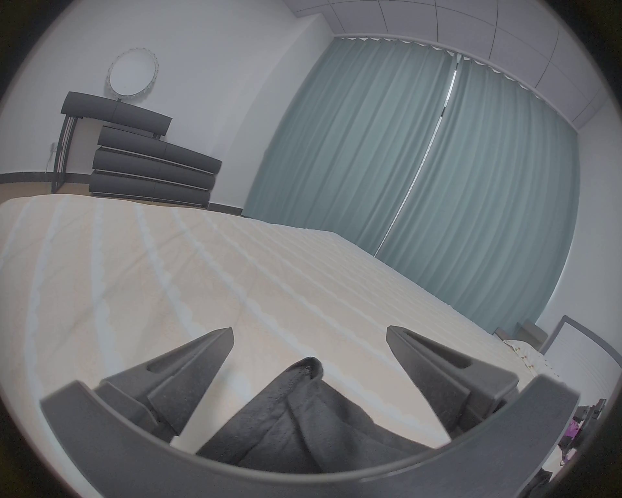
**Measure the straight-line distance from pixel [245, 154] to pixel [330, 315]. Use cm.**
They're about 198 centimeters apart.

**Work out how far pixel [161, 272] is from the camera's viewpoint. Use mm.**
Around 150 millimeters.

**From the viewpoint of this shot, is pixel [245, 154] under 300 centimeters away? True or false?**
true

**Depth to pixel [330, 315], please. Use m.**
Estimated at 0.24 meters.

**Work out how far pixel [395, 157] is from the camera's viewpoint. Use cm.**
Somewhere near 119 centimeters.

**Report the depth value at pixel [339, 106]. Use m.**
Somewhere near 1.38 meters.

